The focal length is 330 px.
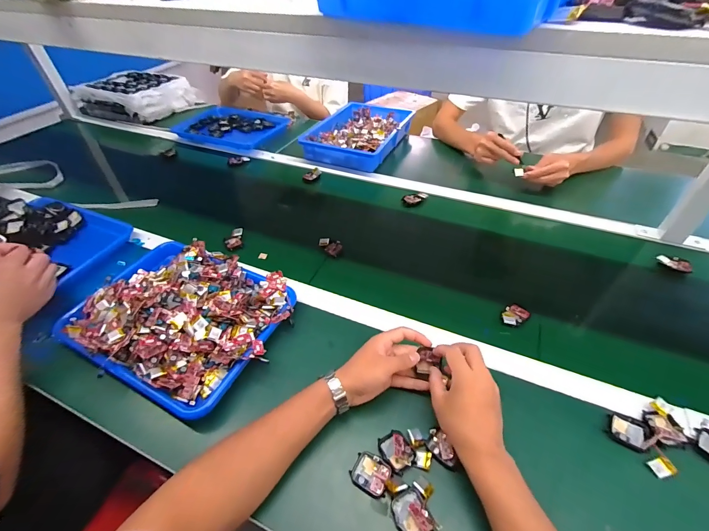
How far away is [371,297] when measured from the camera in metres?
0.620

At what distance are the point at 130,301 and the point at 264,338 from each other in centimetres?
21.7

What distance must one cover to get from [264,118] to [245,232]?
0.569 metres

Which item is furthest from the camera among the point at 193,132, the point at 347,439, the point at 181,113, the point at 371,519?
the point at 181,113

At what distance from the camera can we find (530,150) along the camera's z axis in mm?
987

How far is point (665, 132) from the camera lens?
2.014 m

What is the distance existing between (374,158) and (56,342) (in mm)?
749

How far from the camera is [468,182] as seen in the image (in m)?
0.923

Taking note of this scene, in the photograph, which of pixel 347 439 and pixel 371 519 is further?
pixel 347 439

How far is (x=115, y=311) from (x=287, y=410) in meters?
0.333

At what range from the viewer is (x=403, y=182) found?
885mm

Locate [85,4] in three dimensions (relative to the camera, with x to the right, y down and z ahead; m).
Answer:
(-0.314, -0.305, 0.387)

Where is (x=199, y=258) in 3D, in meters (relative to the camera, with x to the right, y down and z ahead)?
(-0.290, -0.012, 0.620)

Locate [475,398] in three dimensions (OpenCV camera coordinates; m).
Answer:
(0.136, 0.151, 0.374)

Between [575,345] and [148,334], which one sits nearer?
[148,334]

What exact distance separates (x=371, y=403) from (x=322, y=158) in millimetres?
693

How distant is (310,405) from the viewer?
407mm

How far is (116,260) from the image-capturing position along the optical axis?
66.8 cm

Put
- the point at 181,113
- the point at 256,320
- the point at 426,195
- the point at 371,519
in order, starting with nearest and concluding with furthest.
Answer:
the point at 371,519 < the point at 256,320 < the point at 426,195 < the point at 181,113

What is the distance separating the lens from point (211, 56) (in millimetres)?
396

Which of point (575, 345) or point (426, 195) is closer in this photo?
point (575, 345)

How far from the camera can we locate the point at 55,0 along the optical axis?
40.5 cm

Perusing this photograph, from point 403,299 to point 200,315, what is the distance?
1.140 ft
